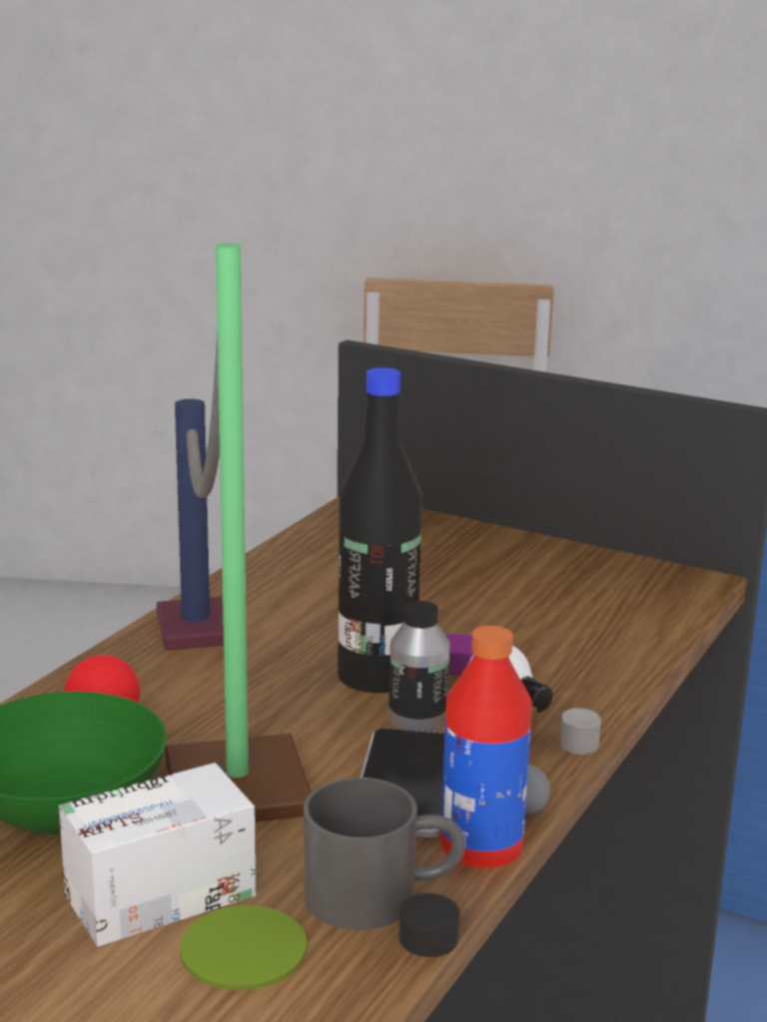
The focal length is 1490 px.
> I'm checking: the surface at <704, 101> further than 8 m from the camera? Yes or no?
no
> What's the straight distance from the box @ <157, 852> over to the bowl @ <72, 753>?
~0.24 m
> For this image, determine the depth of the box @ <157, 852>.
~1.05 m
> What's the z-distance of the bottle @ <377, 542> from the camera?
~1.34 m
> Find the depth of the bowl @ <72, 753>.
~1.26 m
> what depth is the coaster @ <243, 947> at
~1.04 m
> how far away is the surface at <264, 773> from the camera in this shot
~1.24 m
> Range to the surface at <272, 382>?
~3.59 m
